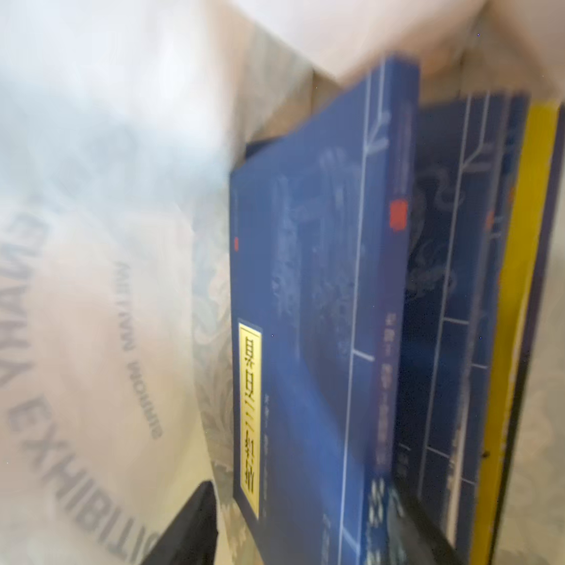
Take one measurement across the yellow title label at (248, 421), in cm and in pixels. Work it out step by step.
Actual span ≈ 8.4 cm
Endpoints: (248, 501), (250, 327)
Apparent span = √((250 - 248)² + (501 - 327)²) = 174 px
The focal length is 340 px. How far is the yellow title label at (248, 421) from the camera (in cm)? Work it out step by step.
Distance = focal length · actual span / apparent span = 340 · 8.4 / 174 = 16.4 cm
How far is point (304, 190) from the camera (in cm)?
11.6
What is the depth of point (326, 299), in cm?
10.6
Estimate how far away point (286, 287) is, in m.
0.130
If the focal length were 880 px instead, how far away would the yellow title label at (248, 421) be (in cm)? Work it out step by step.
Distance = focal length · actual span / apparent span = 880 · 8.4 / 174 = 42.5 cm
